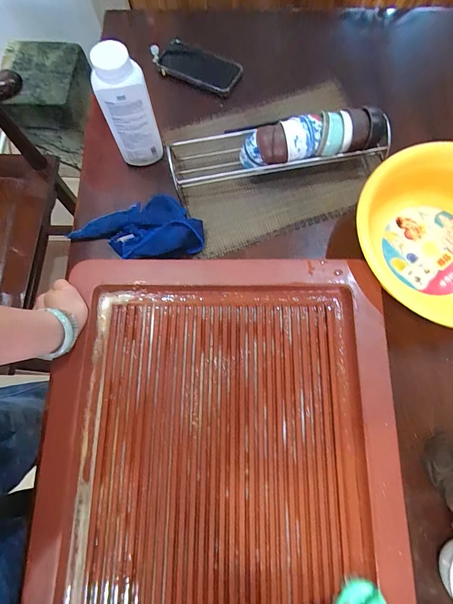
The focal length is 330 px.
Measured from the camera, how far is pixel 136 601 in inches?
16.14

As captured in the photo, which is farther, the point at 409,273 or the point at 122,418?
the point at 409,273

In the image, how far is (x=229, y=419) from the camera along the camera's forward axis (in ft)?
1.51

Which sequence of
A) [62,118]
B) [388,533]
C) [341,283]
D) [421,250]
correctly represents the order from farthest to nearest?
1. [62,118]
2. [421,250]
3. [341,283]
4. [388,533]

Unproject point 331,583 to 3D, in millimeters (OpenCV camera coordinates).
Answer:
(127, 340, 403)

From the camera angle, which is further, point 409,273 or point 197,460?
point 409,273

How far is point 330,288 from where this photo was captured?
50.1cm

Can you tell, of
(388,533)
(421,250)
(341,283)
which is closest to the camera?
(388,533)

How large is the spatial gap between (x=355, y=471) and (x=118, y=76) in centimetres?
61.4

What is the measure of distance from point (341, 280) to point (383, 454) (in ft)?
0.80

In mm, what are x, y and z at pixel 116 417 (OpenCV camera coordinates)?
(-155, 163, 469)

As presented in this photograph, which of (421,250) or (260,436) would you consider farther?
(421,250)

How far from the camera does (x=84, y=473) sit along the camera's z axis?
447 mm

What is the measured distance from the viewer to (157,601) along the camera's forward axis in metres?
0.41

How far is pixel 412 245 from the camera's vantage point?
56.5 centimetres

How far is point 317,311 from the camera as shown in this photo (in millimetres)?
503

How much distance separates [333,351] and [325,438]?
119 mm

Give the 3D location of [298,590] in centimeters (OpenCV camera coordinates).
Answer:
(8.7, 34.7, 40.2)

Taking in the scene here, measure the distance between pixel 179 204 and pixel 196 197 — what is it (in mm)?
41

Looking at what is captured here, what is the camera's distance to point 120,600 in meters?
0.41

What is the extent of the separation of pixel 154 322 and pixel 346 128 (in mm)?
436

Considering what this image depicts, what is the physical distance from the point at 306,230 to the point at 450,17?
2.227 feet

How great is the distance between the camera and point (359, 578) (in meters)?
0.40
